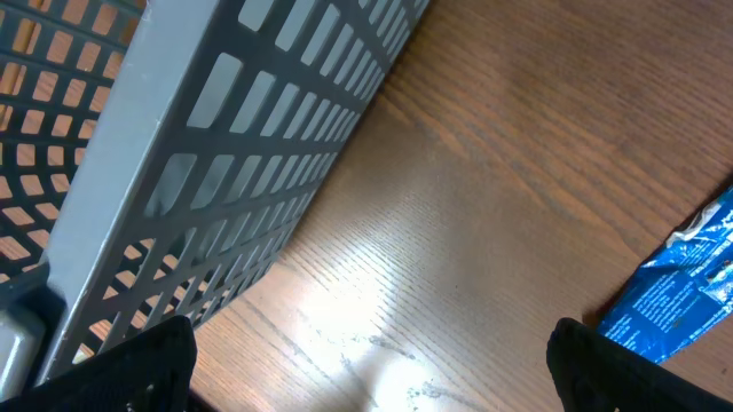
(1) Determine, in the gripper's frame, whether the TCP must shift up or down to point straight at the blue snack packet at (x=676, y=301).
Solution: Down.
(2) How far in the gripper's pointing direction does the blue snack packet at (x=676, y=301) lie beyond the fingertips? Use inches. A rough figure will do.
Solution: About 6 in.
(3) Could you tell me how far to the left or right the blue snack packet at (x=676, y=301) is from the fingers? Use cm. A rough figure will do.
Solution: 23 cm to the right.
